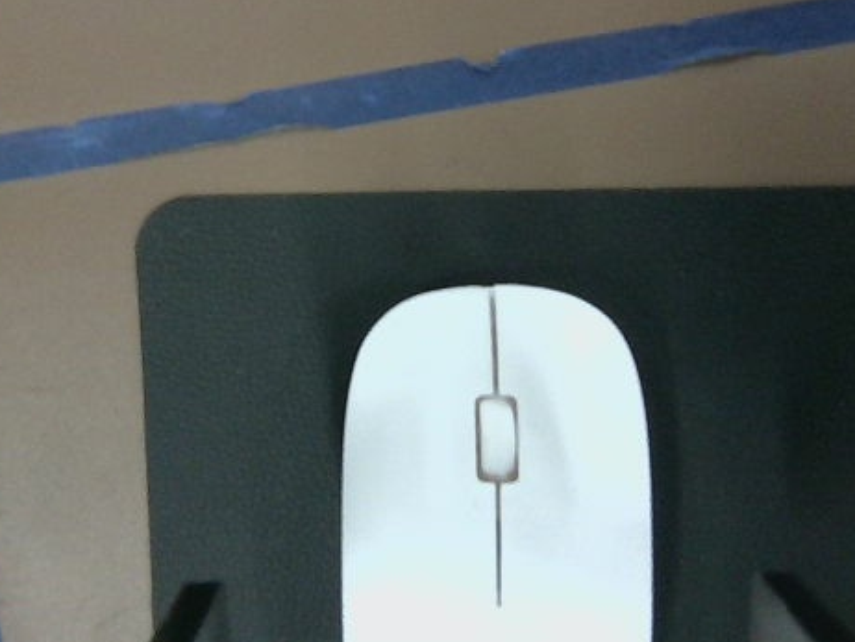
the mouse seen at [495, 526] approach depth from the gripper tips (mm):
14
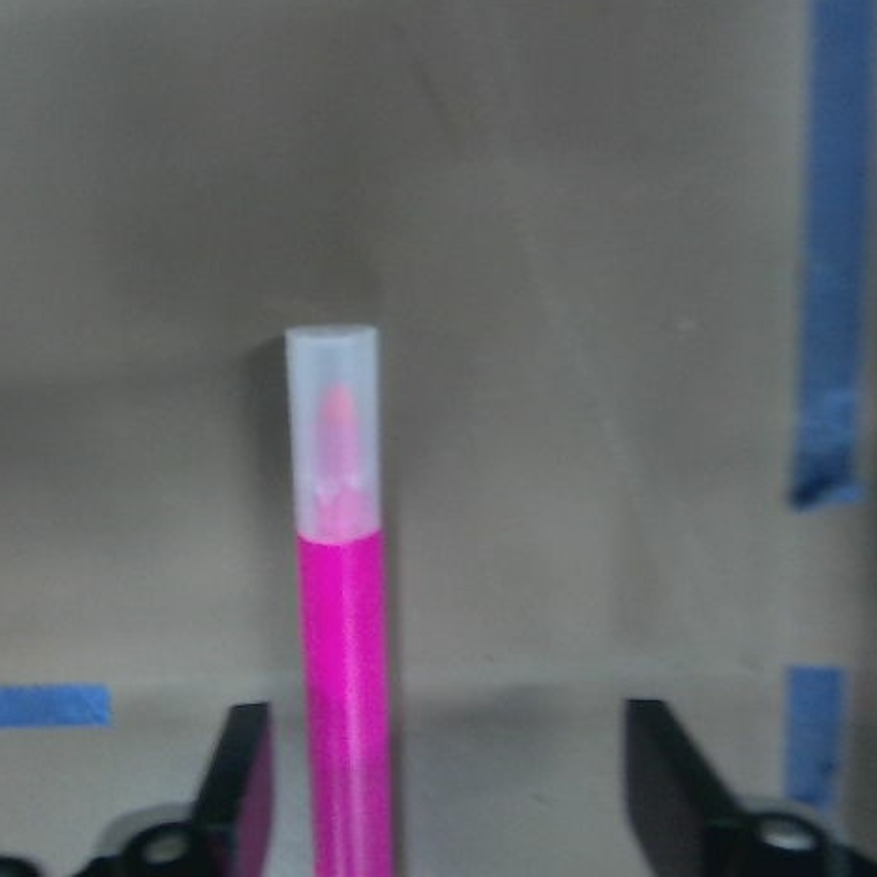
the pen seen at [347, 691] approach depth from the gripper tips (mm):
25
